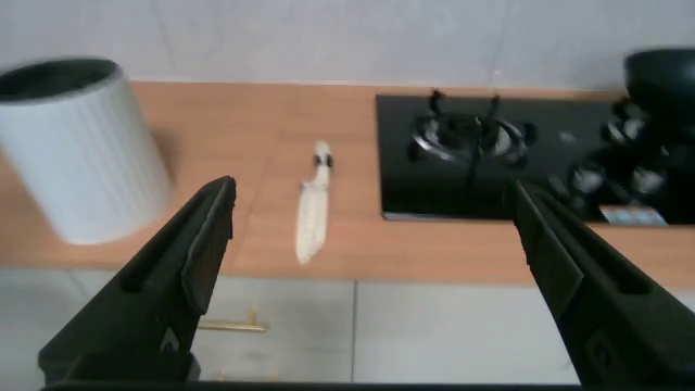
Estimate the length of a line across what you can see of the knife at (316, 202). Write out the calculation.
True span ≈ 3.9 cm
Opposite edges: (300, 201), (327, 204)
Span in pixels = √((327 − 300)² + (204 − 201)²) = 27 px
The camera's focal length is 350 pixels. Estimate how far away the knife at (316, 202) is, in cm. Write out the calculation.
Depth = focal length × true span ÷ span in pixels = 350 × 3.9 ÷ 27 = 50.6 cm
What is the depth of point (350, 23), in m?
0.785
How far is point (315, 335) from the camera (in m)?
0.537
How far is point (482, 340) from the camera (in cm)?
52.5
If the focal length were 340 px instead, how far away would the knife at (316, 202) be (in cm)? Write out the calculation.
Depth = focal length × true span ÷ span in pixels = 340 × 3.9 ÷ 27 = 49.1 cm
